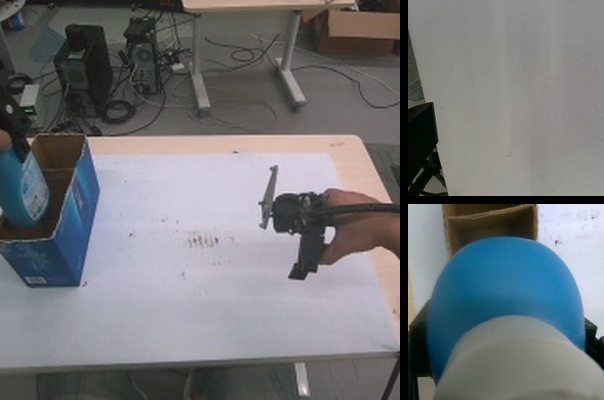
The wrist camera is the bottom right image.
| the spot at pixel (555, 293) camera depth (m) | 0.09 |
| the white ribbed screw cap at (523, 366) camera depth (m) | 0.05 |
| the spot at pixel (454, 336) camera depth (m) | 0.08 |
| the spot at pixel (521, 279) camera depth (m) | 0.08 |
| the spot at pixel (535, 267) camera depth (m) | 0.09 |
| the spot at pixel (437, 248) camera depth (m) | 0.35 |
